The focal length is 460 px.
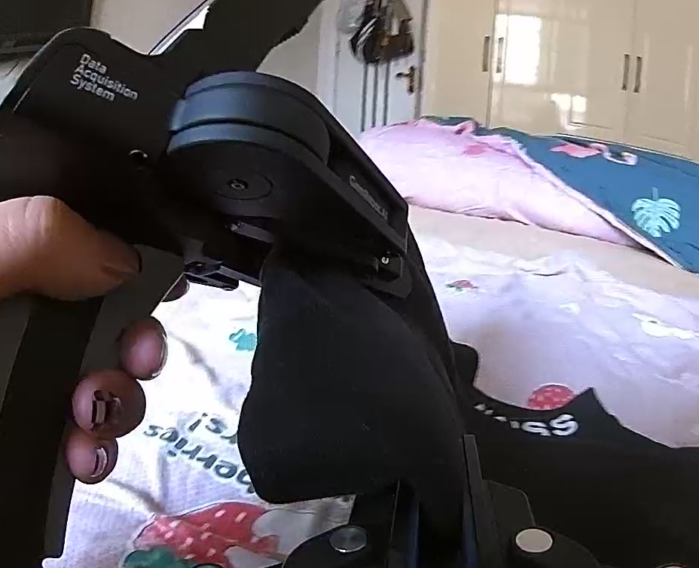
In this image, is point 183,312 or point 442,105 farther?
point 442,105

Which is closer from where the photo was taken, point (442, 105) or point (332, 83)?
point (442, 105)

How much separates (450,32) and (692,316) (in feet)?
8.170

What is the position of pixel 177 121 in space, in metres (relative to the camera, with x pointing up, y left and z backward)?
(0.033, 0.036, -0.087)

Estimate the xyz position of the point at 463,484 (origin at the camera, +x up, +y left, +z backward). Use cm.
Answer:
(-4.3, -2.4, -9.1)

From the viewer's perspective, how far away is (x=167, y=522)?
252 mm

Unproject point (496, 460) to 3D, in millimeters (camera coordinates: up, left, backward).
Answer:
(-123, -100, -294)

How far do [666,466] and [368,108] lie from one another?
3.380m

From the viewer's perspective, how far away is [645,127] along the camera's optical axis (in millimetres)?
2147

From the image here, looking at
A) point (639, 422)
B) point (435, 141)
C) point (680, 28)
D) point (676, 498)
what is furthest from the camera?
point (680, 28)

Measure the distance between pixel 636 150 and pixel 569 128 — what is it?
4.989ft

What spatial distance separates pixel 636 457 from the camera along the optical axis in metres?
0.273

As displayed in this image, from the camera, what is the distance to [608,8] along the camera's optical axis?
199.4cm

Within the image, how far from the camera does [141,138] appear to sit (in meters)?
0.082

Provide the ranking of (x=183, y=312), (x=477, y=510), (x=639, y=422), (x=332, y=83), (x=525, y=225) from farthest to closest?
(x=332, y=83)
(x=525, y=225)
(x=183, y=312)
(x=639, y=422)
(x=477, y=510)

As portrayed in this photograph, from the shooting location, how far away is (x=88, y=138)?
0.246 feet

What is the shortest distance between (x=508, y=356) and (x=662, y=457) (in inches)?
7.74

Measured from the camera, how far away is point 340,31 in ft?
10.529

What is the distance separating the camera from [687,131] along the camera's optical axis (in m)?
2.034

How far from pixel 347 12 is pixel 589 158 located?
9.024ft

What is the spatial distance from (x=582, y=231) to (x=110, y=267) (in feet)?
3.650

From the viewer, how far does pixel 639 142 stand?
86.33 inches

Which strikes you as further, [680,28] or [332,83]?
[332,83]
